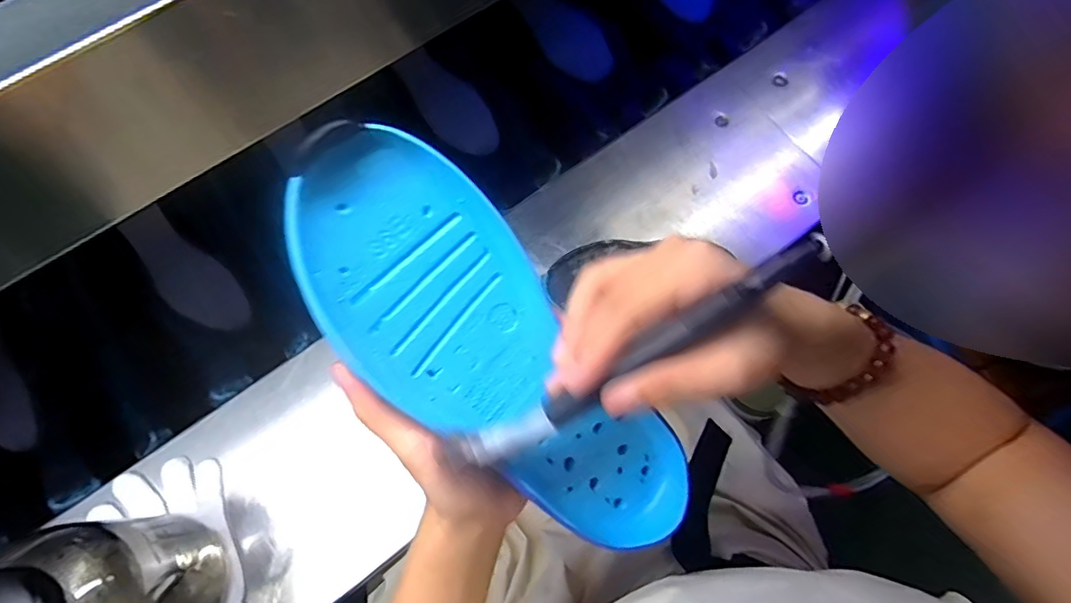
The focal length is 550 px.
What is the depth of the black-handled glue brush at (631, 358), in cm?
22.8
